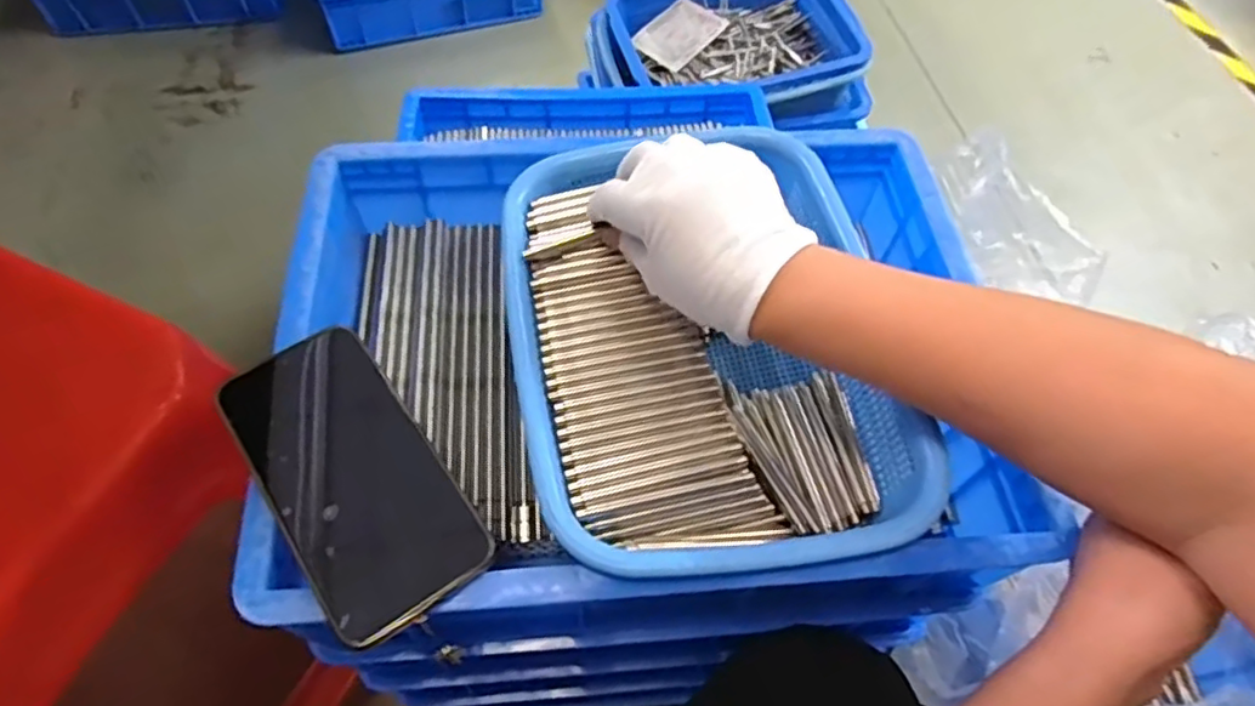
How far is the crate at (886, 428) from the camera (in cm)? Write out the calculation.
Edges: (233, 593), (1074, 534)
Physical size across the line of sight ≈ 51.1 cm
Apparent size = √((1074 − 233)² + (593 − 534)²) = 843 px
Focal length ≈ 740 px
Distance = focal length × physical size / apparent size = 740 × 51.1 / 843 = 44.9 cm
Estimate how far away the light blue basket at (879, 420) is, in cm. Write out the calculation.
Edges: (736, 127), (736, 574)
Physical size across the line of sight ≈ 26.6 cm
Apparent size = 574 − 127 = 447 px
Distance = focal length × physical size / apparent size = 740 × 26.6 / 447 = 44.0 cm
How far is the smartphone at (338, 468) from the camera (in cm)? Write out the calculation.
Edges: (264, 361), (429, 609)
Physical size across the line of sight ≈ 14.5 cm
Apparent size = √((429 − 264)² + (609 − 361)²) = 298 px
Distance = focal length × physical size / apparent size = 740 × 14.5 / 298 = 36.0 cm
